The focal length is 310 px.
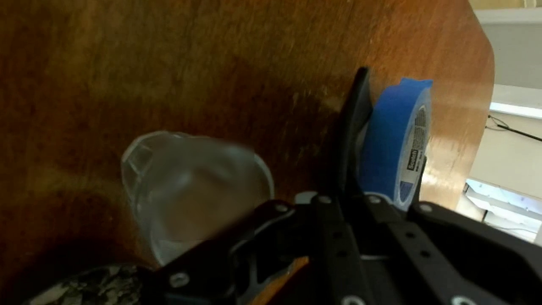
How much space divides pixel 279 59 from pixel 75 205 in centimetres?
13.2

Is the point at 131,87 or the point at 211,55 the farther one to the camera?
the point at 211,55

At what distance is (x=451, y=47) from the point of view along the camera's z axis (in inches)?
13.65

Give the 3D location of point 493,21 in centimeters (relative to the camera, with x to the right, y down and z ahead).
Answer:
(136.5, -82.4, 193.6)

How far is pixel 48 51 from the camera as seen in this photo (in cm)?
11.6

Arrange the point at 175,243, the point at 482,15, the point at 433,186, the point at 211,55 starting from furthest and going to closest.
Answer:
the point at 482,15 > the point at 433,186 > the point at 211,55 > the point at 175,243

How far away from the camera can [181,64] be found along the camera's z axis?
0.15m

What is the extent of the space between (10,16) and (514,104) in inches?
84.02

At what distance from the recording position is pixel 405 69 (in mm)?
294

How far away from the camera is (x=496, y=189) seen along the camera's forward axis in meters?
2.85

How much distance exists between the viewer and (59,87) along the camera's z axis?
0.12 metres

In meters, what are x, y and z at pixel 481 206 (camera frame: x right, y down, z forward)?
(2.420, 0.609, 3.627)

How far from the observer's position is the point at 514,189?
2.65m

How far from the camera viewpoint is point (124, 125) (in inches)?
5.53

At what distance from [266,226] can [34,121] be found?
0.10 m

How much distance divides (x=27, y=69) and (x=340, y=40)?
0.18 m

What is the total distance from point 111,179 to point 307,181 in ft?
0.47

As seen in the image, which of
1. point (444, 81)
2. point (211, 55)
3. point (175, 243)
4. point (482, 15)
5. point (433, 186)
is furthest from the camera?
point (482, 15)

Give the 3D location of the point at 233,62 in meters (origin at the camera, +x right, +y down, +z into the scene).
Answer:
(-0.022, -0.050, 0.169)

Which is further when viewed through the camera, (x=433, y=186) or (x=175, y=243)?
(x=433, y=186)

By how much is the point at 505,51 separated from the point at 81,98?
231.3cm

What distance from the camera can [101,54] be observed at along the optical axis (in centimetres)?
12.7

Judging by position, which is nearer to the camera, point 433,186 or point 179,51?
point 179,51
